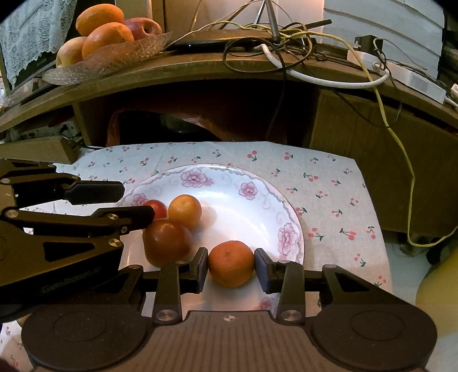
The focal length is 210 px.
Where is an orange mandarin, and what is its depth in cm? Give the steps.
Location: (231, 263)
Edge pixels: (231, 240), (231, 288)
Span in the image = 288 - 240 = 48 px
Physical span ~ 3.2 cm
Depth = focal length * physical span / span in the image = 210 * 3.2 / 48 = 14.0 cm
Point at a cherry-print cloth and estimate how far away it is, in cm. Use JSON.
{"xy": [328, 183], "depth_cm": 23.3}
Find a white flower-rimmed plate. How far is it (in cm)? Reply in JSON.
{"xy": [289, 237], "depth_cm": 16.0}
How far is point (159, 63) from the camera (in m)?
0.233
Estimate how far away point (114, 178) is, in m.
0.272
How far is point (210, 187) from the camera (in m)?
0.218
